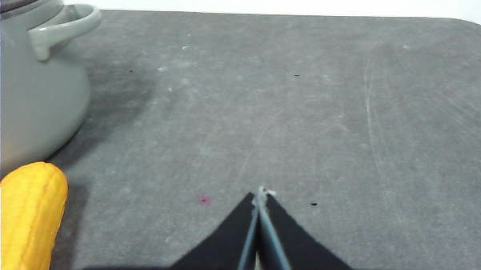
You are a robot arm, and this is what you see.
Prompt: Would a gripper starting at the left edge of the image have less or more risk of hitting the corn at (34, 189) than one at the right edge?
Response: more

Prompt: In the camera's view, which direction should the gripper travel to get farther from the corn at (34, 189), right or left?
Response: right

